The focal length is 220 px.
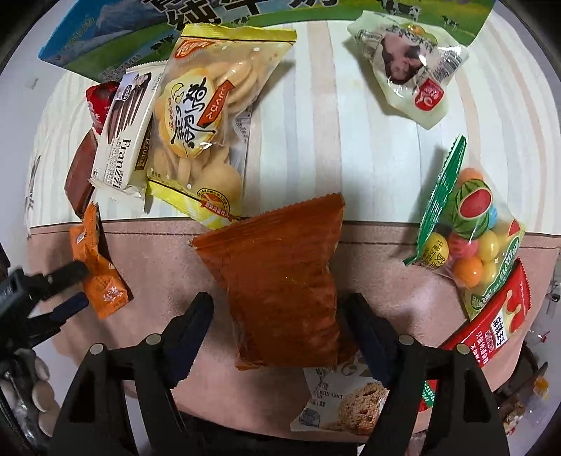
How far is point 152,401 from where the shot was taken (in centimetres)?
3.7
